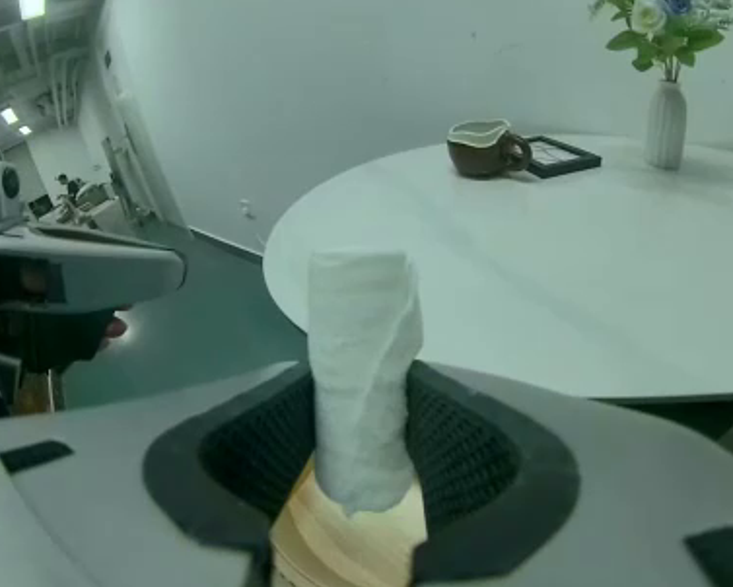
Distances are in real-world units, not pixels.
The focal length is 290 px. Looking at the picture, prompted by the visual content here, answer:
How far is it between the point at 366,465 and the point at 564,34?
0.697 m

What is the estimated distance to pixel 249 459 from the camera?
7.8 cm

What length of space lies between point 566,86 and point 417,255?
51.5 cm

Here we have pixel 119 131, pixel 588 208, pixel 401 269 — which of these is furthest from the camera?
pixel 119 131

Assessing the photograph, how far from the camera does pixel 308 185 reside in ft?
3.417

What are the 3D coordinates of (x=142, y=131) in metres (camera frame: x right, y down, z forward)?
(-1.858, -1.229, 1.791)

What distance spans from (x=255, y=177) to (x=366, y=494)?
1.354m

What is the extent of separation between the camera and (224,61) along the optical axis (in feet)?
2.834

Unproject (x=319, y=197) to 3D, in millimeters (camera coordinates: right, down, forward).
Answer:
(-76, -153, 449)

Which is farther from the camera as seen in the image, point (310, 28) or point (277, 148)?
point (277, 148)

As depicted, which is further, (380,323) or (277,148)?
(277,148)

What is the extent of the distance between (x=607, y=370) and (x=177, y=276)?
10.38 inches

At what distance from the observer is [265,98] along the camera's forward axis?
2.874 ft

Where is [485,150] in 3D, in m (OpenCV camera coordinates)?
(0.164, -0.188, 0.348)

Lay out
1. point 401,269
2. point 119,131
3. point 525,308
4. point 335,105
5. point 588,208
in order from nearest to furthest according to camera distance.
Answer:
point 401,269 < point 525,308 < point 588,208 < point 335,105 < point 119,131

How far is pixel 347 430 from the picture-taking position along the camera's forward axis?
0.103 meters

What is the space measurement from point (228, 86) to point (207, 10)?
34.1 cm

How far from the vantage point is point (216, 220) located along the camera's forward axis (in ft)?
5.812

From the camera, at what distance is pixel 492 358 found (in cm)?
18.2

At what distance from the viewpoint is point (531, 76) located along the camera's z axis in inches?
17.27

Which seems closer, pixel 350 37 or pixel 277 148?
pixel 350 37

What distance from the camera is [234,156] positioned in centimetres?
121.3

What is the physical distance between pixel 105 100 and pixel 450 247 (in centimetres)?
393.9
